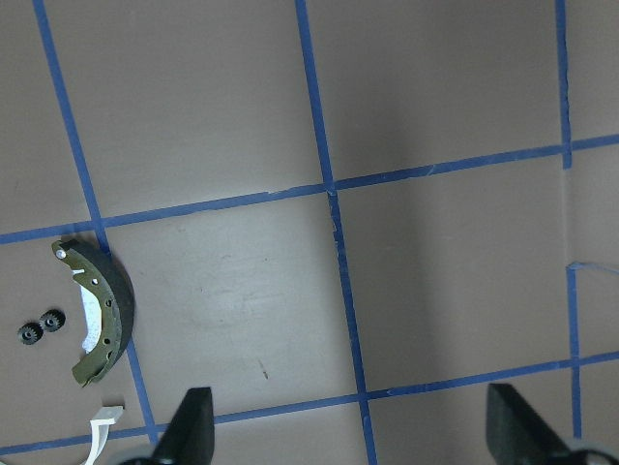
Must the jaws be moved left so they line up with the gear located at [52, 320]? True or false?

true

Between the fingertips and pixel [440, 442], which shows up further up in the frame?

the fingertips

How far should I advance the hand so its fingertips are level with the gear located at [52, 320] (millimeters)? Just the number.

301

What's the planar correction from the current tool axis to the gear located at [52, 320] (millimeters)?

286 to the left; 67 down

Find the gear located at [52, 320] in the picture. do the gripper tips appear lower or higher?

lower

